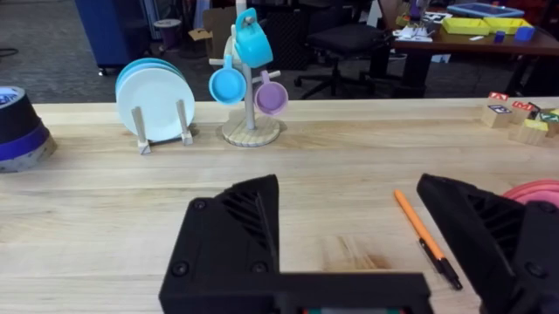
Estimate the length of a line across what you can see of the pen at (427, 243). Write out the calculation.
Physical size ≈ 13.8 cm
Edge pixels: (394, 193), (458, 289)
Size in the image = √((458 - 394)² + (289 - 193)²) = 115 px
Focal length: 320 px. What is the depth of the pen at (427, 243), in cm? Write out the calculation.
Depth = focal length × physical size / size in the image = 320 × 13.8 / 115 = 38.4 cm
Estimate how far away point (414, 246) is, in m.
0.362
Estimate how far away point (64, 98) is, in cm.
285.2
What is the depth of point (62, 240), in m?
0.370
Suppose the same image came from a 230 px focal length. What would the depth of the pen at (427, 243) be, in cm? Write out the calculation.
Depth = focal length × physical size / size in the image = 230 × 13.8 / 115 = 27.6 cm
